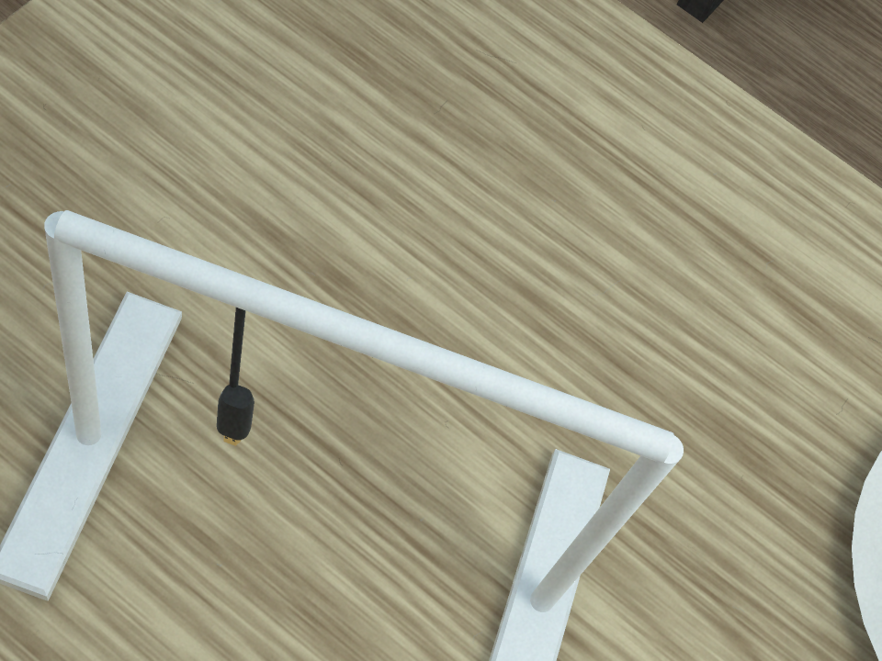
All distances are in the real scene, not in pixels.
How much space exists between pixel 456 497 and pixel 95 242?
27.5 centimetres

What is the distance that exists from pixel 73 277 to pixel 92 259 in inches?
8.33

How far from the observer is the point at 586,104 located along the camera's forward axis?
84.9 cm

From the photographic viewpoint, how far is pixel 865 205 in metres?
0.85

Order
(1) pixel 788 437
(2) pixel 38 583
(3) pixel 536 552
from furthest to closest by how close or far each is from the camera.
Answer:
(1) pixel 788 437 → (3) pixel 536 552 → (2) pixel 38 583

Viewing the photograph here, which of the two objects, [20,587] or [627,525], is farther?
[627,525]

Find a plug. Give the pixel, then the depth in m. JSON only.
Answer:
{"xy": [234, 413], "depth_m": 0.589}

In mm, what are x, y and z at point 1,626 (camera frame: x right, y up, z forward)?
(-203, -137, 658)

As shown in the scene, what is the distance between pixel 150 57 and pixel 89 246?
326 mm

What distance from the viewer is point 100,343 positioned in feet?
2.39

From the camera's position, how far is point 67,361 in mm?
610

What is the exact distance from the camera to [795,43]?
81.79 inches

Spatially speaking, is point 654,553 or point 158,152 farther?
point 158,152

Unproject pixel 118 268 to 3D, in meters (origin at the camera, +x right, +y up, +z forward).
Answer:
(-0.169, 0.033, 0.749)

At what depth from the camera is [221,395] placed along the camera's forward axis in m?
0.59

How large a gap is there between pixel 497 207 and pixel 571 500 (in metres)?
0.18

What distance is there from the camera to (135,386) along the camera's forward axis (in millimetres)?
709

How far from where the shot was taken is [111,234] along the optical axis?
1.684ft
